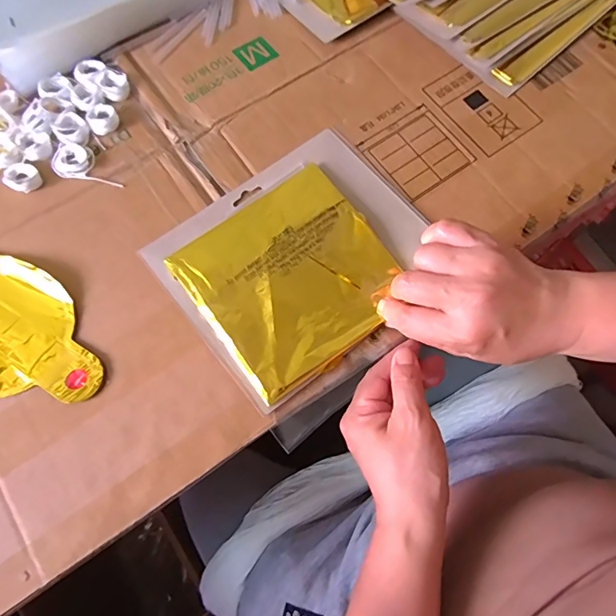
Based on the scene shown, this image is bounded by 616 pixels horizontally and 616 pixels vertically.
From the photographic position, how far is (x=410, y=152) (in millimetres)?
398

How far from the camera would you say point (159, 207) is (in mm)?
383

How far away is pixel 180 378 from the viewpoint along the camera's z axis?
13.12 inches

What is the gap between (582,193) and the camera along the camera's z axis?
1.254 ft

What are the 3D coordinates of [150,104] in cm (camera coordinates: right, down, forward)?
(-14.3, -18.5, 42.4)

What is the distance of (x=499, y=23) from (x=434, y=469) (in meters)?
0.388

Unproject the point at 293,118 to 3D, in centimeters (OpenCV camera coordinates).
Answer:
(-1.3, -16.7, 41.0)

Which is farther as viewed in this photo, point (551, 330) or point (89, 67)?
point (89, 67)

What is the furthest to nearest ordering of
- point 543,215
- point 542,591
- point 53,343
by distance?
point 543,215
point 53,343
point 542,591

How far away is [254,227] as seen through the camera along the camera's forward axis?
36.5cm

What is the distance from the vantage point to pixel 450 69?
42.6 centimetres

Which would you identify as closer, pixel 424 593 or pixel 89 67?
pixel 424 593

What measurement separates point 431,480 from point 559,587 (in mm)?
90

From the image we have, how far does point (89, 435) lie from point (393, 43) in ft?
1.398

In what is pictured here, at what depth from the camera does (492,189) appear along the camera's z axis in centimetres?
38.6

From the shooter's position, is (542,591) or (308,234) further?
(308,234)

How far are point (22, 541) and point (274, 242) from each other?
0.880ft

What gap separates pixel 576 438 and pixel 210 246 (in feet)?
1.364

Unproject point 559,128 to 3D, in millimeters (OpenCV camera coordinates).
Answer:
(222, -158, 406)

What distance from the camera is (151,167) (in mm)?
397

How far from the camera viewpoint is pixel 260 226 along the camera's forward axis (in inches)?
14.41

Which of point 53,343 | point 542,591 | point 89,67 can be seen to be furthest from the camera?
point 89,67

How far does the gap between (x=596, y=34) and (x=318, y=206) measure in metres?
0.330
